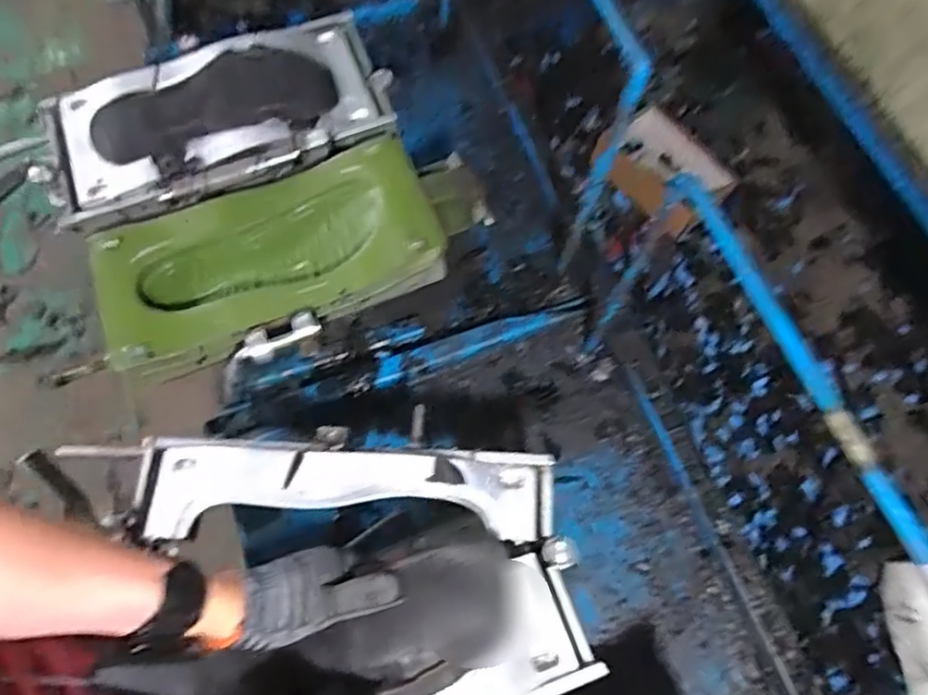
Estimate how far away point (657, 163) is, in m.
1.72
